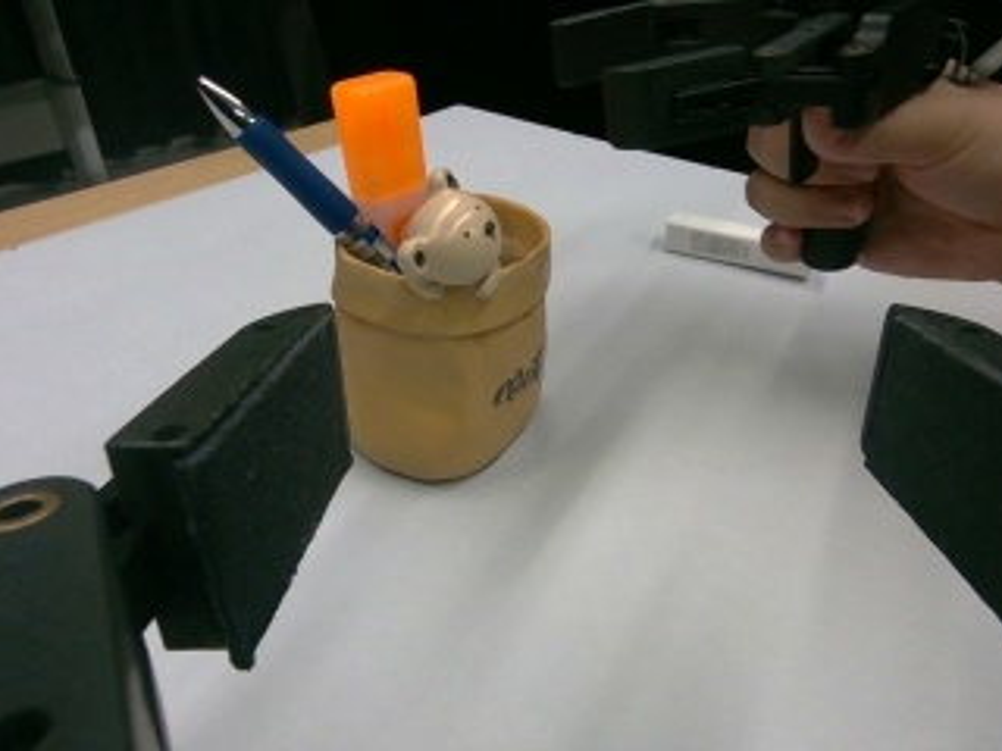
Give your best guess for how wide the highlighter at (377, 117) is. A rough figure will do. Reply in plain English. The real width of the highlighter at (377, 117) is roughly 25 millimeters.
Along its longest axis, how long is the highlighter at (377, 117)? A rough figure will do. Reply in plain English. Judging from the image, the highlighter at (377, 117) is about 53 millimeters long.
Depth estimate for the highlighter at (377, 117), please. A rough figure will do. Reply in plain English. From the viewpoint of this photo, the highlighter at (377, 117) is 209 millimeters away.
